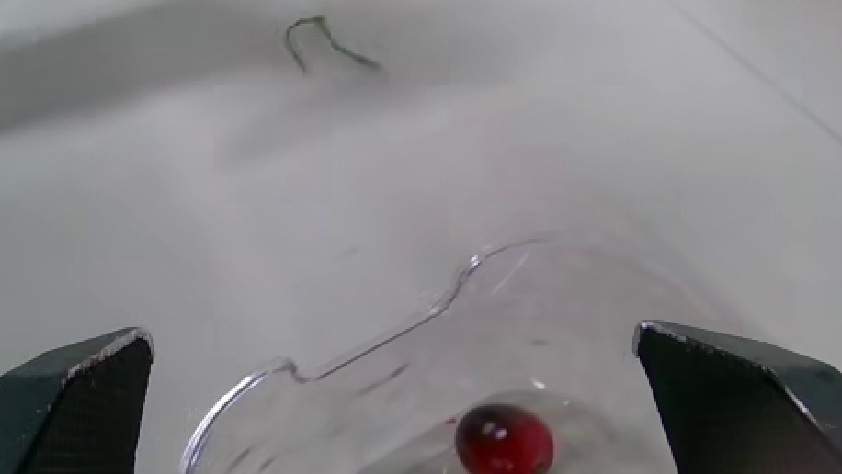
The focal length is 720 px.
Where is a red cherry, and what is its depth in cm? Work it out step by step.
Position in the image: (504, 441)
Edges: (458, 424), (547, 468)
Span in pixels = √((547 - 458)² + (468 - 424)²) = 99 px
True span ≈ 3.0 cm
Distance = focal length × true span / span in pixels = 720 × 3.0 / 99 = 21.8 cm
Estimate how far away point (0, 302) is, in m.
0.287
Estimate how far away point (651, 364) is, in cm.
10.0
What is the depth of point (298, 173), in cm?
31.9
